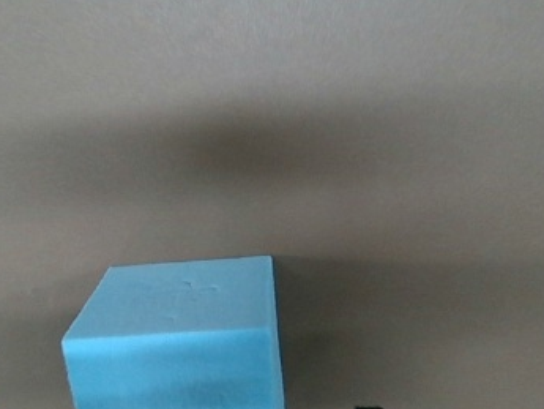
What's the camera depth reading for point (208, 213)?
223 millimetres.

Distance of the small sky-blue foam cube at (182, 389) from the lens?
171 millimetres.

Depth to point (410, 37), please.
207 millimetres.

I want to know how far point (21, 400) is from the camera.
246 millimetres.

